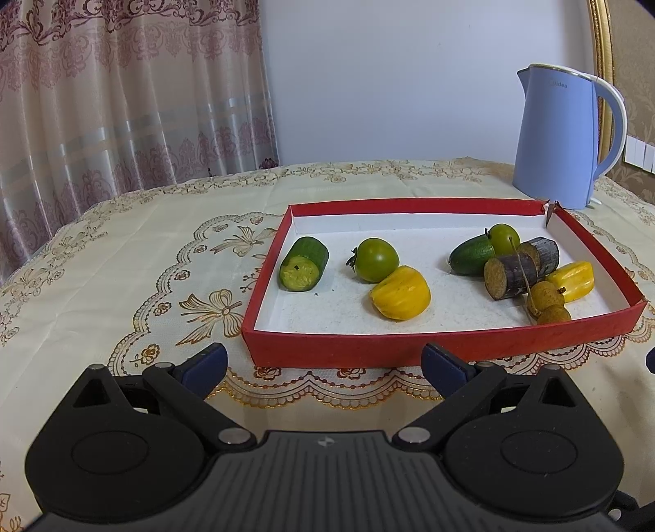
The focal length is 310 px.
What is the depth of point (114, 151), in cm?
65.8
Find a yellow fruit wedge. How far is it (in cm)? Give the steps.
Position in the image: (400, 298)
Edges: (380, 313), (424, 278)
Apparent size = √((424 - 380)² + (313 - 278)²) = 56 px
Physical size ≈ 3.9 cm
Distance = focal length · physical size / apparent size = 310 · 3.9 / 56 = 21.6 cm
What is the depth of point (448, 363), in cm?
10.6
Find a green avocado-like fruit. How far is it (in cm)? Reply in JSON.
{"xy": [471, 256], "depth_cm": 23.0}
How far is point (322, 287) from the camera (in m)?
0.247
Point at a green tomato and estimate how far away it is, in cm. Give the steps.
Position in the image: (376, 260)
Edges: (357, 276), (390, 244)
Apparent size = √((390 - 357)² + (276 - 244)²) = 46 px
Physical size ≈ 3.6 cm
Distance = focal length · physical size / apparent size = 310 · 3.6 / 46 = 24.3 cm
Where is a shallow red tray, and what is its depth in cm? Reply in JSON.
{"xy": [352, 351], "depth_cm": 16.7}
